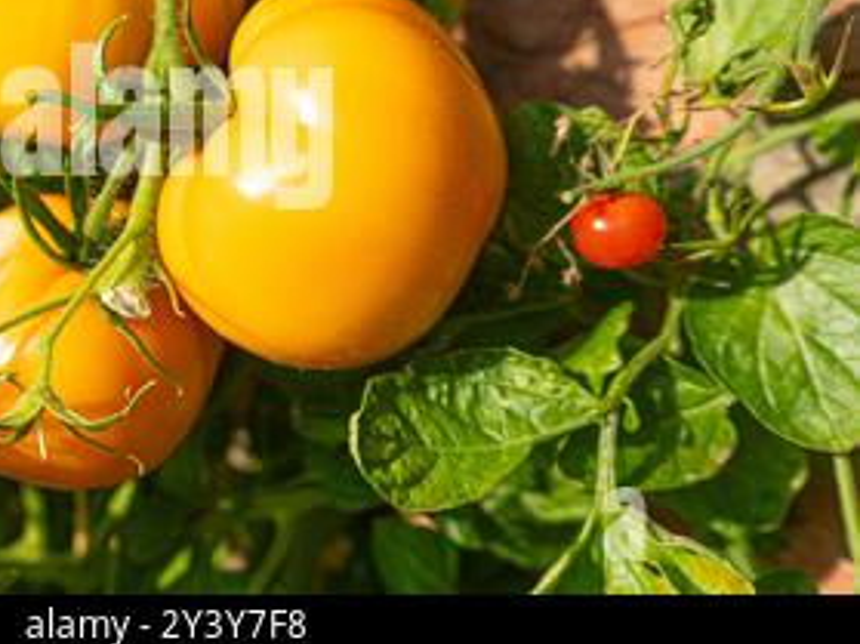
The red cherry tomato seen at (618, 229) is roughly 1.9 cm across.
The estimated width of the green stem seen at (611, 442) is 0.4 cm.
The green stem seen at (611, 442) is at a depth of 50.9 cm.
